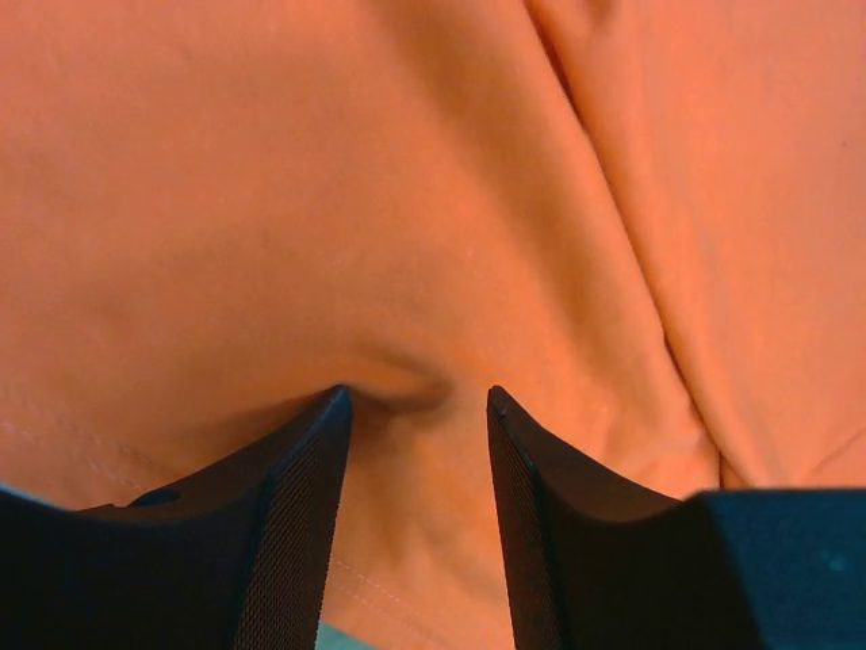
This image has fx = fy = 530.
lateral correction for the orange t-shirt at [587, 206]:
right 5.2 centimetres
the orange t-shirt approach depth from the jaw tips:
4.9 centimetres
